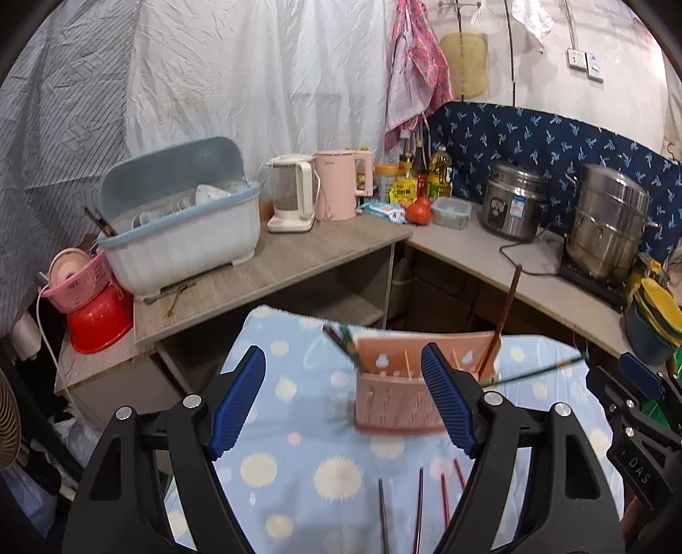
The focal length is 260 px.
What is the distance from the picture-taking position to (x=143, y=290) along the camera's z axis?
474mm

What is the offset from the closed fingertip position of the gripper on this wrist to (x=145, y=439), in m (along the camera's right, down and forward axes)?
(-0.064, 0.018, -0.076)

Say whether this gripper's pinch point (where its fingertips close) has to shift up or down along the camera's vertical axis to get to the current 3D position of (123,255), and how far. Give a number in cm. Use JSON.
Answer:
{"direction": "up", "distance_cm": 8.0}

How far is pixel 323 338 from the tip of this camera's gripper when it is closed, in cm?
36.0

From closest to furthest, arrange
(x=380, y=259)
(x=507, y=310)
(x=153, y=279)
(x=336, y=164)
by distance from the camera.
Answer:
(x=507, y=310), (x=153, y=279), (x=336, y=164), (x=380, y=259)

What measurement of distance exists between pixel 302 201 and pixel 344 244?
0.183 m

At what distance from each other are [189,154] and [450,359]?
718mm

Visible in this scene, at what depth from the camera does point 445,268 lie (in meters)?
0.865

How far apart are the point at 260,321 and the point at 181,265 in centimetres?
22.5

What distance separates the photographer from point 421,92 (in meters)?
0.990

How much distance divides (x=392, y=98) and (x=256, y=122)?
0.658 metres

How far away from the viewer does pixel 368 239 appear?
74.8 centimetres

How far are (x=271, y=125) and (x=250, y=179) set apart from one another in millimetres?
199

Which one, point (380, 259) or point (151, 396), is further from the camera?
point (380, 259)

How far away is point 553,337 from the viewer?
55.7cm

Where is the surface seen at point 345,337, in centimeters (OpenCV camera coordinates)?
(0.3, 4.7, 20.2)

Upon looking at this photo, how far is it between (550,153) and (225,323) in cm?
139.5

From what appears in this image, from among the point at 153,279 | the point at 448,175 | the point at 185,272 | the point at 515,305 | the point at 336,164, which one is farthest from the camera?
the point at 448,175

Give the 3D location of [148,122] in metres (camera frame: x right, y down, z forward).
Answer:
(-0.549, -0.439, 0.493)

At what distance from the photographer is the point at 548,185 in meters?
0.820

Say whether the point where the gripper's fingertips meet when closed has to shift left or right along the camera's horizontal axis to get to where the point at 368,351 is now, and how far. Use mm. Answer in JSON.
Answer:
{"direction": "right", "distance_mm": 34}

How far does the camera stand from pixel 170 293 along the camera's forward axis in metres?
0.521

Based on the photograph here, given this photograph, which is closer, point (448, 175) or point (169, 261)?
point (169, 261)

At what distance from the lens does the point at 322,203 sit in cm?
85.1

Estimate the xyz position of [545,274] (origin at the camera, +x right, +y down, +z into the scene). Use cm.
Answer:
(62.4, -0.7, 62.6)

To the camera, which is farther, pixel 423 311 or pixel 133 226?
pixel 423 311

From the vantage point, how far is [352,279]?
1092 millimetres
